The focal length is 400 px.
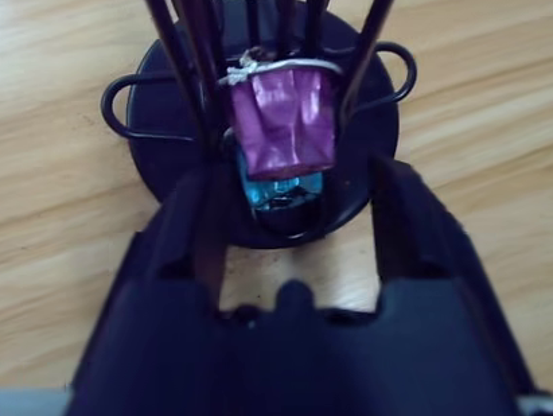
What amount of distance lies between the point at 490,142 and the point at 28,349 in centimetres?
20.1

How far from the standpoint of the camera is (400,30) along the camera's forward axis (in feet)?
0.595

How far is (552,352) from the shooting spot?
155 millimetres

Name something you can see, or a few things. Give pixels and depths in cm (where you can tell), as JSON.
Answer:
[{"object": "purple capsule", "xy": [281, 123], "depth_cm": 9.6}, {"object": "blue capsule", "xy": [281, 187]}]

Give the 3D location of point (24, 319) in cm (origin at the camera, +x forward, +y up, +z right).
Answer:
(15.1, -4.1, -9.1)

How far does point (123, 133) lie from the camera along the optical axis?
0.152 metres

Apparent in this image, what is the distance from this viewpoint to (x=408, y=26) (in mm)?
182

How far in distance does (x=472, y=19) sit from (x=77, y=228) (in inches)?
7.84

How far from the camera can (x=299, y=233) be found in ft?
0.499

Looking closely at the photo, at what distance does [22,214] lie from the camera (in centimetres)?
15.8

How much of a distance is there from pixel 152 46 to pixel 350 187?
100 mm

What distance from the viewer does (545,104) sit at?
0.579ft

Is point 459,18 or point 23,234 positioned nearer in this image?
point 23,234

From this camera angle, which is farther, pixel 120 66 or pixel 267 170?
pixel 120 66

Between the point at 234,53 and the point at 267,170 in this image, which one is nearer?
the point at 267,170

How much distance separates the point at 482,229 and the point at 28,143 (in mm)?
189

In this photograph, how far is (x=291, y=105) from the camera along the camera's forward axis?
9.6 cm

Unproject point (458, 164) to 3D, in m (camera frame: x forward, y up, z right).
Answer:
(0.169, 0.019, 0.079)
